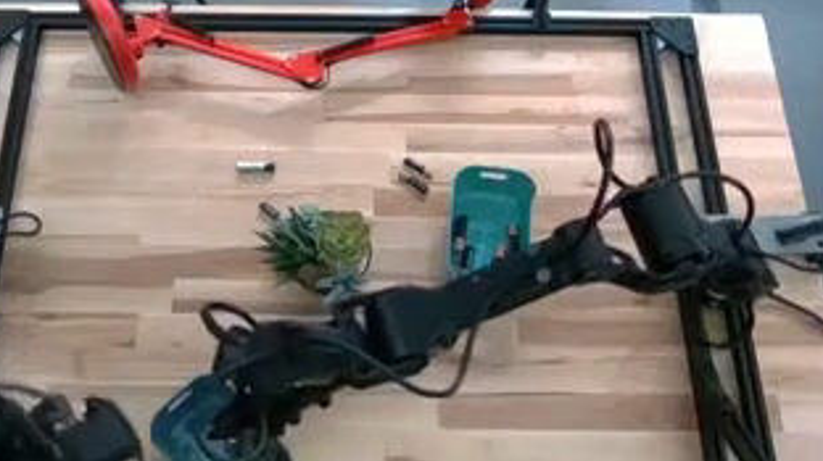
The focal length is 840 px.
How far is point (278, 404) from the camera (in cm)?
81.1
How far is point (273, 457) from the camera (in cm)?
78.2
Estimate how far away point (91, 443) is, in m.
0.788
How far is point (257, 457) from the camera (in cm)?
76.5
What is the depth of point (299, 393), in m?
0.801
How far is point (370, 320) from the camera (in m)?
0.769
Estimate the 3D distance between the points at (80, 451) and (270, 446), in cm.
17.7
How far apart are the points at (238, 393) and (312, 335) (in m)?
0.117
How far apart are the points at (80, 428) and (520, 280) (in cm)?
43.5
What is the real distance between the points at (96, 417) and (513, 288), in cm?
41.3
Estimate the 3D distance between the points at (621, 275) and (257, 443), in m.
0.359
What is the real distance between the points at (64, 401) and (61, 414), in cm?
1.6
